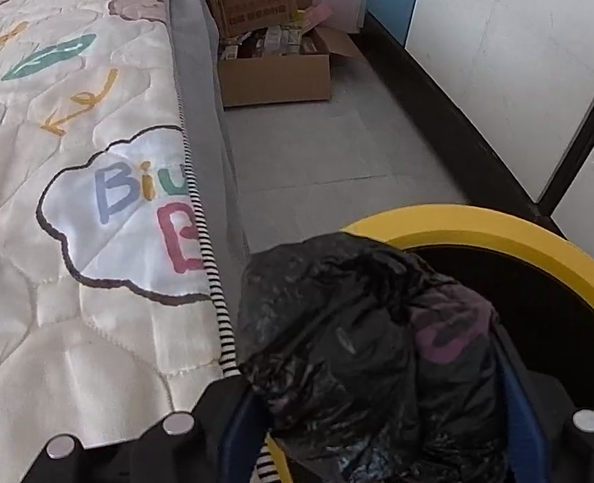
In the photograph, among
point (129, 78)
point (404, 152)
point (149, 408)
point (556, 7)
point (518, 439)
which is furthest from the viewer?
point (404, 152)

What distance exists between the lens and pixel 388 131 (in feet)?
4.152

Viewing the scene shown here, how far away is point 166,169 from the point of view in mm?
250

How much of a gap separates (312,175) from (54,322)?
0.973m

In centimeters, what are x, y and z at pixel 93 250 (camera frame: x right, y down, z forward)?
(-11.0, 0.5, 20.8)

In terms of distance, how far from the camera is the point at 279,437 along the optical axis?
92 mm

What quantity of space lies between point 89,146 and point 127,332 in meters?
0.146

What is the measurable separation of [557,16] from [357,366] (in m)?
0.842

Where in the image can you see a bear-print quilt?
(5,125)

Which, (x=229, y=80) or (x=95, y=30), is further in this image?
(x=229, y=80)

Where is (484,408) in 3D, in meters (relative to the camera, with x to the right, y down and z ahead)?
(0.042, 0.040, 0.086)

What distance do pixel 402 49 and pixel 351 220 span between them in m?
0.657

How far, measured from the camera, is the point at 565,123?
0.668 m

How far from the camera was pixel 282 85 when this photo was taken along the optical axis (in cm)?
129.1

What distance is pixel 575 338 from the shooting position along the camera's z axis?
0.264 meters

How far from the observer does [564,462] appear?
0.191ft

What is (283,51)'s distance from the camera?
1.349 meters

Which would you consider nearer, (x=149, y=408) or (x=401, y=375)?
(x=401, y=375)
